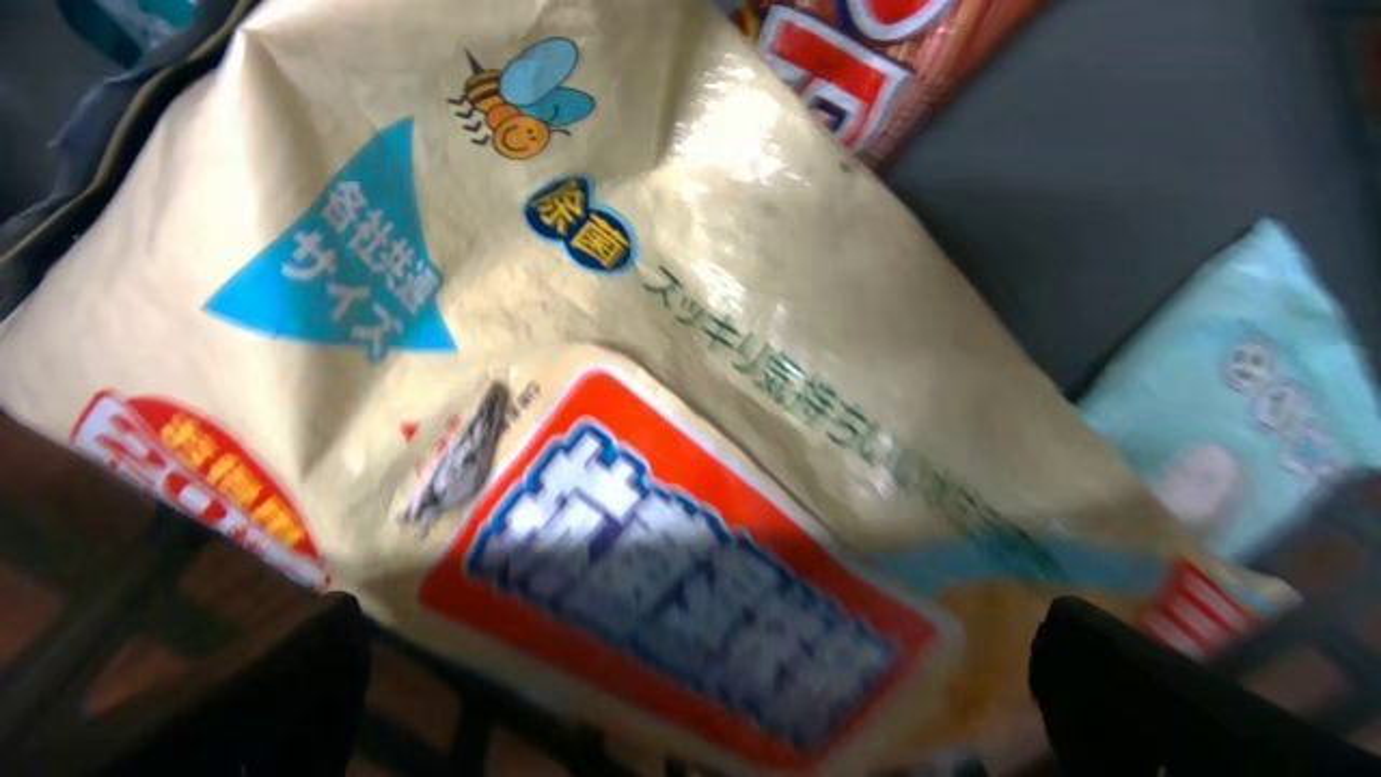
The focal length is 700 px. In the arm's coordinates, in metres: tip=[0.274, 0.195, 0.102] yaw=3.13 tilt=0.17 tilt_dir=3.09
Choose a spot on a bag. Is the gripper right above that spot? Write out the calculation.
Bag: at (646, 389)
Where the gripper would land: (672, 555)
Error right in the image ≈ -0.003 m
Error up in the image ≈ 0.026 m
Image right, in the arm's axes = (cos(yaw), sin(yaw)) = (cos(3.13), sin(3.13)) = (-1.000, 0.012)
Image up, in the arm's axes = (-sin(yaw), cos(yaw)) = (-0.012, -1.000)
Move = error right × image right + error up × image up = -0.003 × (-1.000, 0.012) + 0.026 × (-0.012, -1.000) = (0.003, -0.026) m
Goal = tip + move = (0.274, 0.195) + (0.003, -0.026) = (0.277, 0.169) m
Distance to move = √(0.003² + (-0.026)²) = 0.026 m
Lined up (within 0.02 m)? 0.026 ≥ 0.02, so no
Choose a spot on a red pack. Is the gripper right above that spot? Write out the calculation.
Red pack: at (866, 44)
Where the gripper would land: (672, 555)
Error right in the image ≈ 0.045 m
Error up in the image ≈ 0.073 m
Image right, in the arm's axes = (cos(yaw), sin(yaw)) = (cos(3.13), sin(3.13)) = (-1.000, 0.012)
Image up, in the arm's axes = (-sin(yaw), cos(yaw)) = (-0.012, -1.000)
Move = error right × image right + error up × image up = 0.045 × (-1.000, 0.012) + 0.073 × (-0.012, -1.000) = (-0.046, -0.072) m
Goal = tip + move = (0.274, 0.195) + (-0.046, -0.072) = (0.228, 0.123) m
Distance to move = √((-0.046)² + (-0.072)²) = 0.085 m
Lined up (within 0.02 m)? 0.085 ≥ 0.02, so no
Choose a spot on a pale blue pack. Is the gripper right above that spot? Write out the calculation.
Pale blue pack: at (1239, 411)
Where the gripper would land: (672, 555)
Error right in the image ≈ 0.158 m
Error up in the image ≈ -0.013 m (measured parallel to the ground, though from here the point appears above the landing spot)
Image right, in the arm's axes = (cos(yaw), sin(yaw)) = (cos(3.13), sin(3.13)) = (-1.000, 0.012)
Image up, in the arm's axes = (-sin(yaw), cos(yaw)) = (-0.012, -1.000)
Move = error right × image right + error up × image up = 0.158 × (-1.000, 0.012) + (-0.013) × (-0.012, -1.000) = (-0.158, 0.015) m
Goal = tip + move = (0.274, 0.195) + (-0.158, 0.015) = (0.116, 0.210) m
Distance to move = √((-0.158)² + 0.015²) = 0.159 m
Lined up (within 0.02 m)? 0.159 ≥ 0.02, so no
